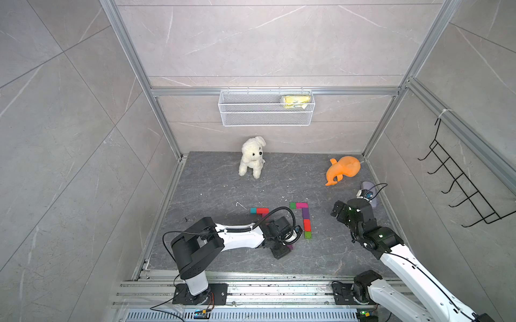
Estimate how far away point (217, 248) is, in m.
0.449
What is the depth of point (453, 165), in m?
0.711
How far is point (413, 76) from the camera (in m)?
0.874
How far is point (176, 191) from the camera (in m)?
1.066
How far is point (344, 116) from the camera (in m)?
1.063
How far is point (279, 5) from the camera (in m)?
0.702
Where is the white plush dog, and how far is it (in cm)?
(252, 153), 98.5 cm
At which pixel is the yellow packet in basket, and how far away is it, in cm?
(291, 101), 86.6 cm
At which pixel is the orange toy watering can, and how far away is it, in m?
(349, 166), 1.074 m
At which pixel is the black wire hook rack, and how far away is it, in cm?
(487, 213), 59.8 cm
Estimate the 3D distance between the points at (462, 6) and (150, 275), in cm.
154.8
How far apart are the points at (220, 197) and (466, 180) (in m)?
0.991
